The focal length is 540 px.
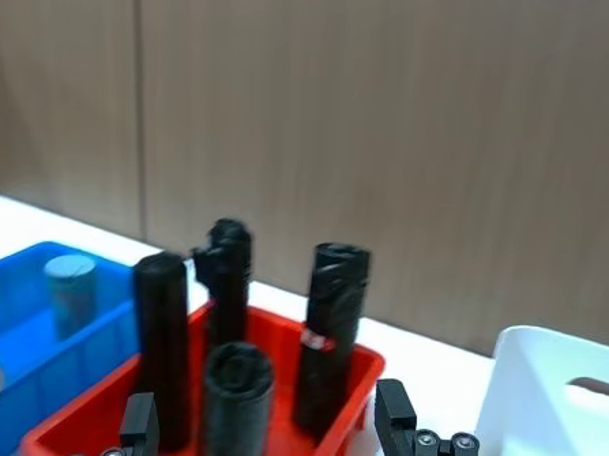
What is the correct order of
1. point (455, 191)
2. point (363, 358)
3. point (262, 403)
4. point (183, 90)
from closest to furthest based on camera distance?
1. point (262, 403)
2. point (363, 358)
3. point (455, 191)
4. point (183, 90)

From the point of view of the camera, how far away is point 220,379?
27.6 centimetres

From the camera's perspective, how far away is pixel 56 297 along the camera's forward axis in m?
0.507

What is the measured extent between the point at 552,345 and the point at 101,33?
2.038 feet

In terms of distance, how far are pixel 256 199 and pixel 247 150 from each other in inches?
2.42

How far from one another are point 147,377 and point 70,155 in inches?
19.61

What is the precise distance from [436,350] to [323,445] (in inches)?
11.05

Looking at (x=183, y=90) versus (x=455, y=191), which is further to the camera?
(x=183, y=90)

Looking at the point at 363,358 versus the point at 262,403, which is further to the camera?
the point at 363,358

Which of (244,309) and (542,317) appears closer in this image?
(244,309)

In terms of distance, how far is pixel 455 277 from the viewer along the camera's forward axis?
1.939 feet

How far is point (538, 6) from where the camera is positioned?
1.570 ft

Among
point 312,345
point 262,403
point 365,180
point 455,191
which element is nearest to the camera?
point 262,403

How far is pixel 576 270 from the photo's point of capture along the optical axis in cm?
53.8

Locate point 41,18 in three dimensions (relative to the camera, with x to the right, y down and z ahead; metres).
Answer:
(-0.362, -0.290, 0.708)

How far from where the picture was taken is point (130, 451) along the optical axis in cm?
13.8

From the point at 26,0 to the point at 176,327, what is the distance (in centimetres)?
58.4

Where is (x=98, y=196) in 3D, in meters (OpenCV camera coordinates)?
(-0.306, -0.047, 0.775)

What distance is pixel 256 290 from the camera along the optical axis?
686 millimetres

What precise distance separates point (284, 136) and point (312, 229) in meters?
0.114

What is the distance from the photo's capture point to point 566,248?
535 mm

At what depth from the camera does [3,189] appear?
0.867 meters

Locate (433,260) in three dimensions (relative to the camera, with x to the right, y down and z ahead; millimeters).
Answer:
(139, 36, 595)
